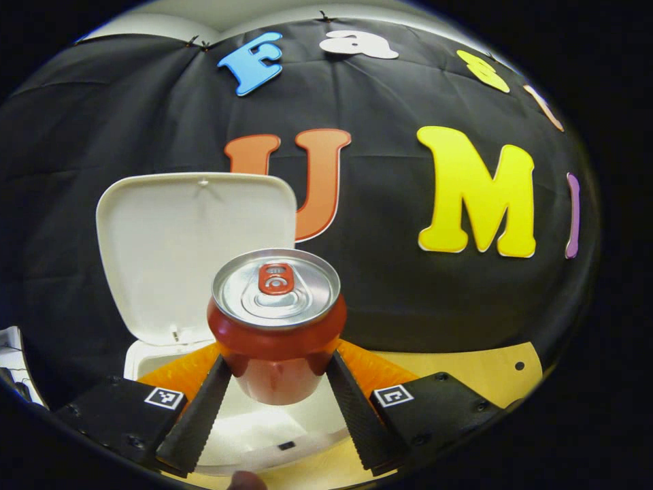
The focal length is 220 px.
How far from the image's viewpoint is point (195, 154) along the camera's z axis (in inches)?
18.29

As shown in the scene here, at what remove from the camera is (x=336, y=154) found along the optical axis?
1.438 feet

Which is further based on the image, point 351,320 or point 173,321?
point 351,320

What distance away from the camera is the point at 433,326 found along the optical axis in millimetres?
452

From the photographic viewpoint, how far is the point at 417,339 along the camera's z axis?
18.62 inches

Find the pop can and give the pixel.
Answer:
(276, 327)

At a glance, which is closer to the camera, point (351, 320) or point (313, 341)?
point (313, 341)

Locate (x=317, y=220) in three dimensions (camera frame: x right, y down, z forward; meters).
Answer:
(-0.019, -0.058, 0.462)

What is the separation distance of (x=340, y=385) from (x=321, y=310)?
0.057 metres

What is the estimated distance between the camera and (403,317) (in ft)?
1.506

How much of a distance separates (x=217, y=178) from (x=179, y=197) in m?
0.036

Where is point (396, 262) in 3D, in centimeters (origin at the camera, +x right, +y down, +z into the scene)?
(14.9, 4.0, 44.0)

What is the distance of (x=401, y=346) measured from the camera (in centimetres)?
48.8

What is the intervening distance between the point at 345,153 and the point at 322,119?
11.6 cm

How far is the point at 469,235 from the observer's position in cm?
39.1

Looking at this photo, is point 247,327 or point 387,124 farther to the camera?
point 387,124

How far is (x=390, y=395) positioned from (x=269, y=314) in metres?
0.065

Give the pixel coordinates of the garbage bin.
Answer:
(149, 367)

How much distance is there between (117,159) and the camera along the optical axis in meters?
0.352
